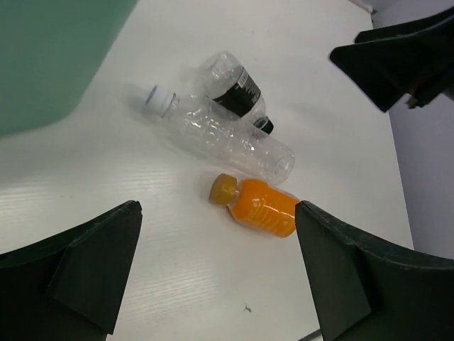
- Once the picture is rotated 180 degrees, which would have the larger top-origin y pixel value, the orange bottle at pixel 257,205 or the white cap at pixel 159,99?
- the white cap
- To avoid crossing, the arm entering from the image's right edge should take which object, the orange bottle at pixel 257,205 or the white cap at pixel 159,99?
- the orange bottle
- Taking error as where the robot ended minus where it should be, in image x increasing rightward: if it should be at the white cap at pixel 159,99 but ended at the orange bottle at pixel 257,205, is the error positive or negative?
- positive
- Suppose the mint-green bin at pixel 40,76 gets bumped rightward in the photo. Does that move it toward the centre?
- yes
